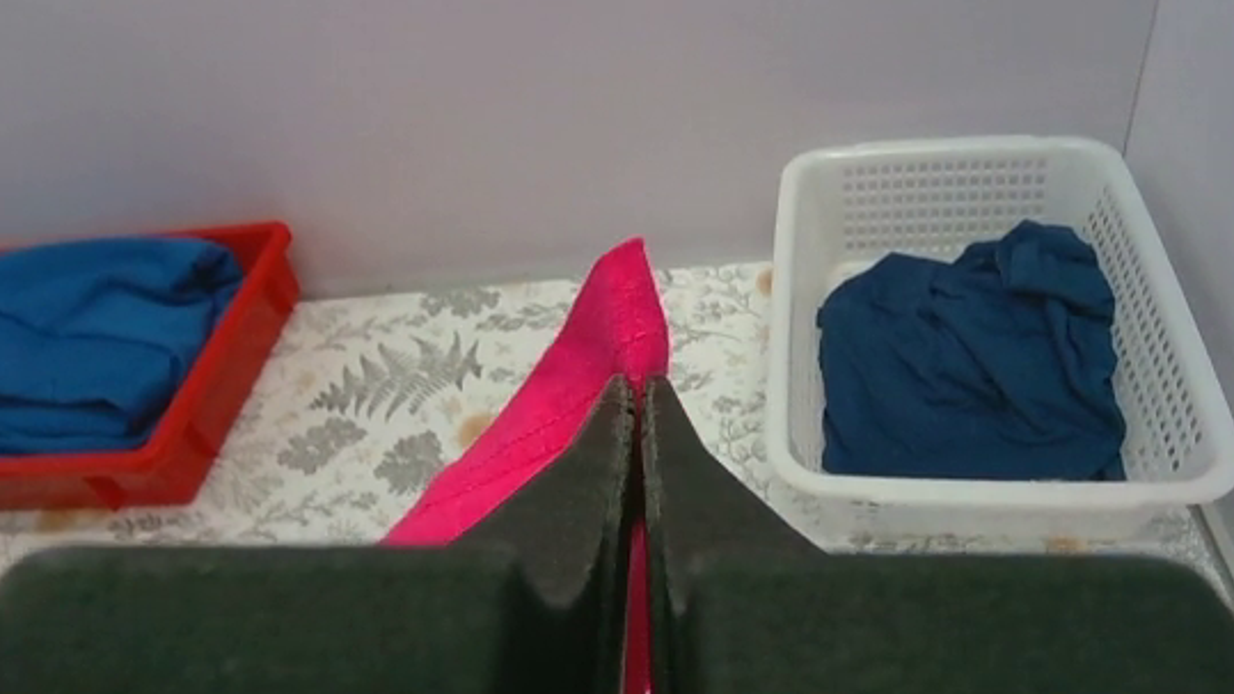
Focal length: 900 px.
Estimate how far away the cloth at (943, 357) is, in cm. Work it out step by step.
Real span ≈ 20.3 cm
Edge pixels: (820, 363), (1113, 349)
Span in the image = √((1113 - 820)² + (363 - 349)²) = 293 px
Depth = focal length · real span / span in the image = 900 · 20.3 / 293 = 62.4 cm
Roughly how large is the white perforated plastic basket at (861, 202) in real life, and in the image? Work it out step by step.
Real span ≈ 26.6 cm
Edge pixels: (770, 338), (1200, 338)
Span in the image = 1200 - 770 = 430 px
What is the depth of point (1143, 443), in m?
0.578
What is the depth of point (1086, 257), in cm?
68.0
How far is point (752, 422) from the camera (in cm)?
69.5
